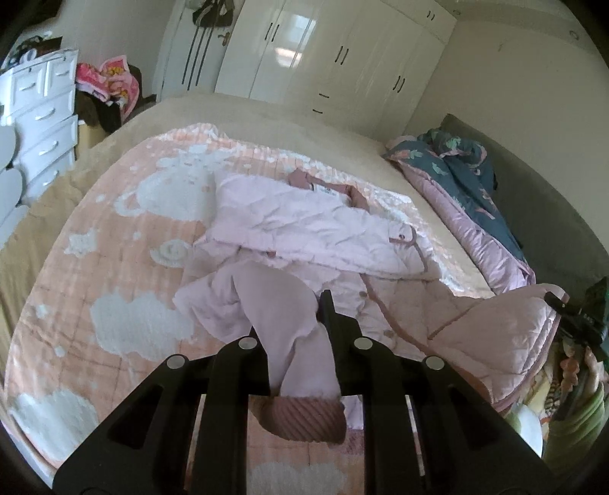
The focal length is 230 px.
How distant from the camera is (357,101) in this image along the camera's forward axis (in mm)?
2388

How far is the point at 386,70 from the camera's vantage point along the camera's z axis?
211.1 centimetres

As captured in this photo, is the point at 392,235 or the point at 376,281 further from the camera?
the point at 392,235

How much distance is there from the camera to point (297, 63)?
200.0 centimetres

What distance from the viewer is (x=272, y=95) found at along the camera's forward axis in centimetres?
222.5

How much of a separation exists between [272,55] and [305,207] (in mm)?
2425

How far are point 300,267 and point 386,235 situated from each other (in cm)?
22.3

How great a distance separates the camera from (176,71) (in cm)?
213.5

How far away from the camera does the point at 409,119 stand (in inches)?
102.55

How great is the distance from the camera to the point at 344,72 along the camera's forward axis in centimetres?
212.1

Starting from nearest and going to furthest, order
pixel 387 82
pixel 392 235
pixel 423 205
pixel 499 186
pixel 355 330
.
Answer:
pixel 355 330 → pixel 392 235 → pixel 423 205 → pixel 499 186 → pixel 387 82

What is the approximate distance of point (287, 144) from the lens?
2.936 feet

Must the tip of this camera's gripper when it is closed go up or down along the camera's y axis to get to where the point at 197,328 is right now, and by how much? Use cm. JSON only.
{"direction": "down", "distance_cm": 7.7}

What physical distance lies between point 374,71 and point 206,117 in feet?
7.52

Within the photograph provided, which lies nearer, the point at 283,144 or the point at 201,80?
the point at 283,144

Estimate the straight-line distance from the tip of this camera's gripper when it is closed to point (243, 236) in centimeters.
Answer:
24.1

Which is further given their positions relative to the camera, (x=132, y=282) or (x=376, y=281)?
(x=376, y=281)

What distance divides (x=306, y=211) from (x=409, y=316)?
0.904 feet

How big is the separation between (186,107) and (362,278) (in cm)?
111.1

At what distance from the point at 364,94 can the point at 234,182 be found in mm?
2659

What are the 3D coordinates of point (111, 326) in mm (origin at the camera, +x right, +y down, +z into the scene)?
(-245, 107, 207)

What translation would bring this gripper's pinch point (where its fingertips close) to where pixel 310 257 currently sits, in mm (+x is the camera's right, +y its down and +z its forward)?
(11, -8, 262)

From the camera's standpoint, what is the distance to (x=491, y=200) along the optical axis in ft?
3.27

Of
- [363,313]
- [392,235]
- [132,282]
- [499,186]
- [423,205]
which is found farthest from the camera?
[499,186]

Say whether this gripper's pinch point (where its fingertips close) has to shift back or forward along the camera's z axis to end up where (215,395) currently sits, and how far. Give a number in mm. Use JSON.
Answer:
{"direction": "back", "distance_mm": 80}

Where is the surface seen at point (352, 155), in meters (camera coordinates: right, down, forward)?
(0.243, -0.439, 1.123)

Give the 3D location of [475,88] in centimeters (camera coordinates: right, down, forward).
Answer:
(183.2, -164.4, 158.3)
